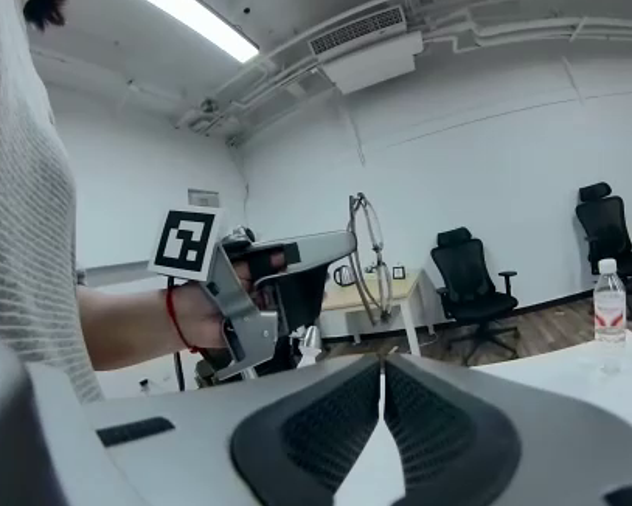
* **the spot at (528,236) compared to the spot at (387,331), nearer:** the spot at (528,236)
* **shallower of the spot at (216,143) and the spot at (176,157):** the spot at (176,157)
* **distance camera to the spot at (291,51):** 212 centimeters
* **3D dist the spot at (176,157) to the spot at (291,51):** 176 centimeters
